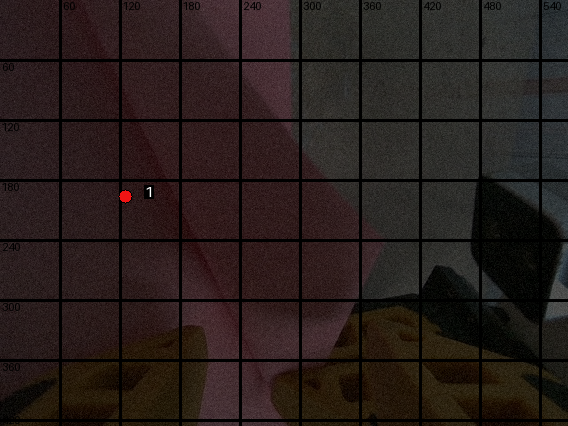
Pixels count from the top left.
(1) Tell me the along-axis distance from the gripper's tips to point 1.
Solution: Around 8 millimeters to go.
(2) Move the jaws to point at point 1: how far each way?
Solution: 39 millimeters left and 38 millimeters up should do it.
